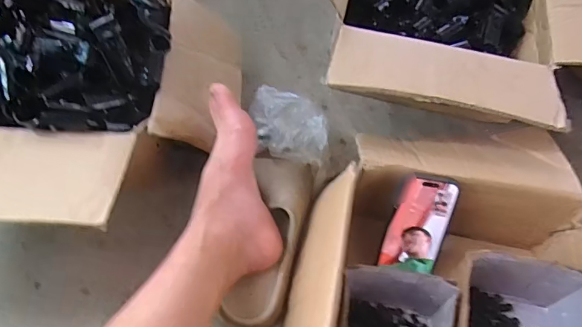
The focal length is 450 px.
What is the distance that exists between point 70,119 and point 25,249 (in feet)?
0.632

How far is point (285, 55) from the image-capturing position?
2.670 ft

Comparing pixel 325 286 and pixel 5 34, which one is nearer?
pixel 325 286

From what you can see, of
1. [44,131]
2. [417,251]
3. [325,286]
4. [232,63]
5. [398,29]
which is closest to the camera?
[325,286]

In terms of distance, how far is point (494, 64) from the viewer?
0.625 m

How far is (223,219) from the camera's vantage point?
502 millimetres

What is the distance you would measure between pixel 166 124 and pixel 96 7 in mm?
189

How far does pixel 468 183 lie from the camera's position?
0.536 meters

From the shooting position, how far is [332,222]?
1.629 ft

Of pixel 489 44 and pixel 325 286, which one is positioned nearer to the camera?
pixel 325 286

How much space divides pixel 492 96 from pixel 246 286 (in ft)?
1.260

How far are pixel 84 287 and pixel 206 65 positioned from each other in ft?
1.107

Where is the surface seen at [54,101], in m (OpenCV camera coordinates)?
(-0.270, -0.071, 0.508)

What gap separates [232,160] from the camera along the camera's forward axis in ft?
1.684

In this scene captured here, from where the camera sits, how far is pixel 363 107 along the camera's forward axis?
76.0 centimetres

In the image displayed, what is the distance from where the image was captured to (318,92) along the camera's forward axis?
2.513ft

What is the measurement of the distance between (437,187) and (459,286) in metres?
0.112

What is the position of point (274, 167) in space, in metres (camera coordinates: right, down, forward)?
(-0.022, 0.005, 0.601)

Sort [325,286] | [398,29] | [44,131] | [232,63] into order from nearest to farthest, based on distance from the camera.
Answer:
[325,286] → [44,131] → [232,63] → [398,29]

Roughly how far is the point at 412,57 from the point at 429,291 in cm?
29.4

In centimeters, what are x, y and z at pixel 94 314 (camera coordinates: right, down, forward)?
(-23.6, 18.1, 53.5)

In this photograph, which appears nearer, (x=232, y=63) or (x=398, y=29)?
(x=232, y=63)

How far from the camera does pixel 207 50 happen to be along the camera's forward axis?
655 mm
